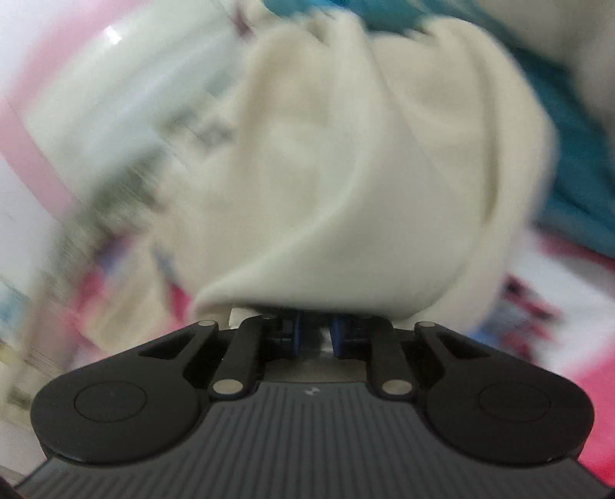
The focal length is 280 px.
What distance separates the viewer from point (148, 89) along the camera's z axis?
23.87 inches

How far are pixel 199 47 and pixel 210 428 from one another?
0.84 meters

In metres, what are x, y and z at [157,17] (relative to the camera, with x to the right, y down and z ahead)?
(-0.415, -0.585, 0.515)

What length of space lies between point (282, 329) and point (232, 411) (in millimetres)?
43

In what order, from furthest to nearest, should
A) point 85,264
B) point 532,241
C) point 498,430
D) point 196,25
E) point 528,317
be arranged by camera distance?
point 196,25 → point 85,264 → point 532,241 → point 528,317 → point 498,430

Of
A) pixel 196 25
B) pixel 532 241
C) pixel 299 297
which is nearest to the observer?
pixel 299 297

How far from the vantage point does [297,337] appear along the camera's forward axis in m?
0.09

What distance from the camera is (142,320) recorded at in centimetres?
30.3

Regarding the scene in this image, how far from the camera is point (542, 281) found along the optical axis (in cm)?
15.4

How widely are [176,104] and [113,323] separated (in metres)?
0.60

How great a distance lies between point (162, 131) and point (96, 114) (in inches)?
8.53

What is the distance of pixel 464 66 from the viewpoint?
0.14 m

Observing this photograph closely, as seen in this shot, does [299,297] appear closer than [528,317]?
Yes

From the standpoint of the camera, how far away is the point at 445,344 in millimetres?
75

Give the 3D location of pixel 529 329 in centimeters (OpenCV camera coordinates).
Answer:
(14.5, 6.3, 14.3)

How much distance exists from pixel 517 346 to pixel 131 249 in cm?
52.0

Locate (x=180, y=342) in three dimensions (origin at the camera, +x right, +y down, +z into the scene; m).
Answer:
(-0.040, 0.033, 0.076)

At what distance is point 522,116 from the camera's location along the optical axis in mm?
110

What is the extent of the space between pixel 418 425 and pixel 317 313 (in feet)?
0.21

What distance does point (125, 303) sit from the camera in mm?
324

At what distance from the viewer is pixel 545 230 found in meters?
0.17

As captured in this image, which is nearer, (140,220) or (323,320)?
(323,320)
